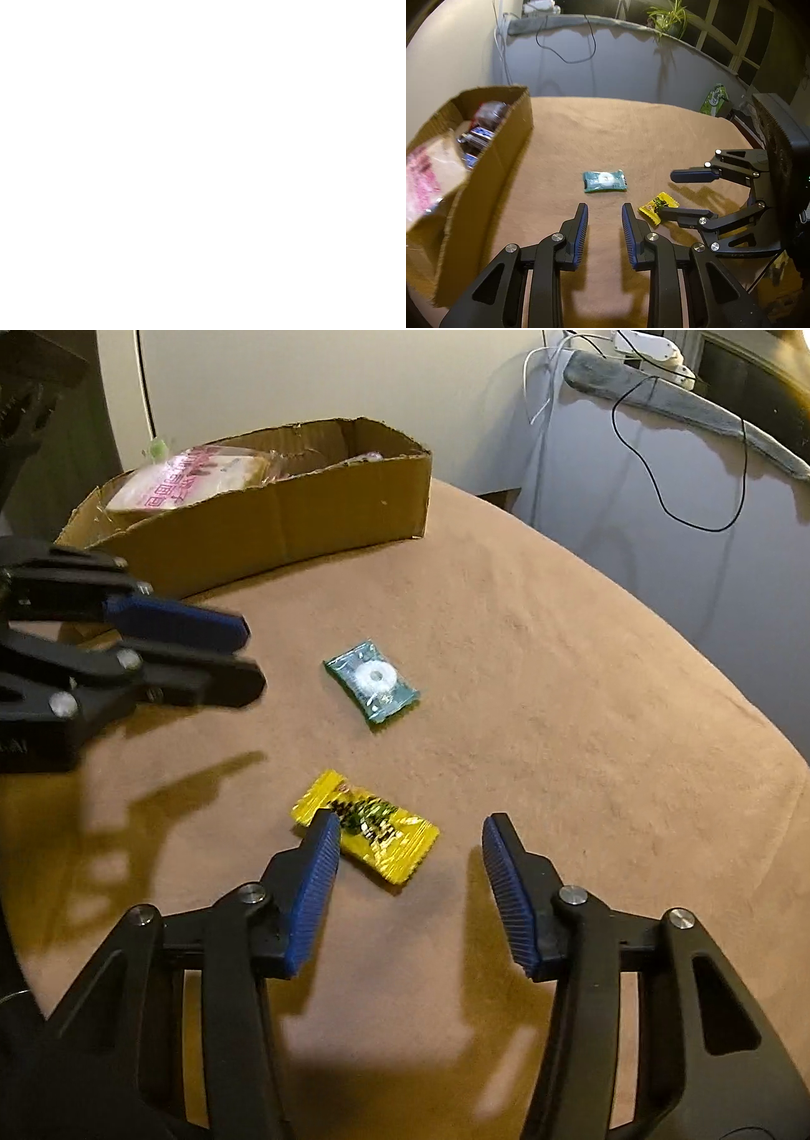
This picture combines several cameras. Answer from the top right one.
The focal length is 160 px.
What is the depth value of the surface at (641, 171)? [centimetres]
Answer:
18.0 centimetres
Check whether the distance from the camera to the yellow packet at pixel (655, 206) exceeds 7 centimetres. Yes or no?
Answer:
yes
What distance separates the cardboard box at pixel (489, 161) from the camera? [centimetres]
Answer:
10.1 centimetres
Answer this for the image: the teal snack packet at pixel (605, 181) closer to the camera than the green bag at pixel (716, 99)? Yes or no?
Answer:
yes
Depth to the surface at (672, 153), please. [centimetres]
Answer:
20.5 centimetres
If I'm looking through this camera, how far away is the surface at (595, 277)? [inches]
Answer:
3.9 inches
